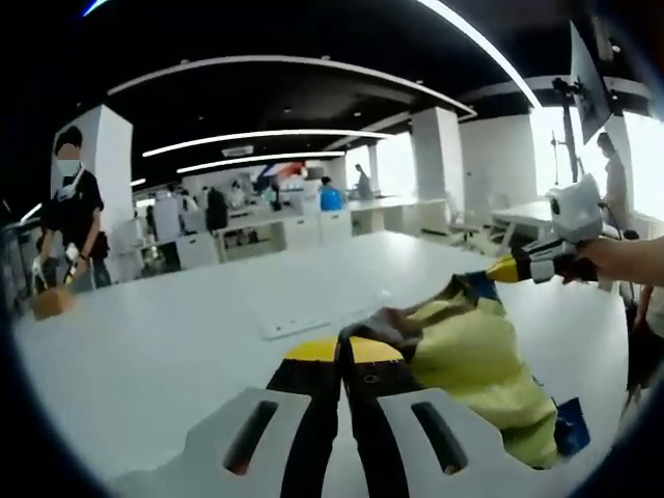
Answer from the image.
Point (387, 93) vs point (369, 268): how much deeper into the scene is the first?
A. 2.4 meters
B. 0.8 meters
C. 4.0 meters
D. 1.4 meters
A. 2.4 meters
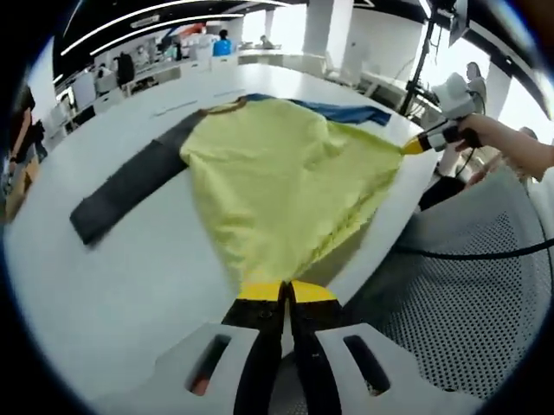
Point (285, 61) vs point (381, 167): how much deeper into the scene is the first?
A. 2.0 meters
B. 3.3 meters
A. 2.0 meters
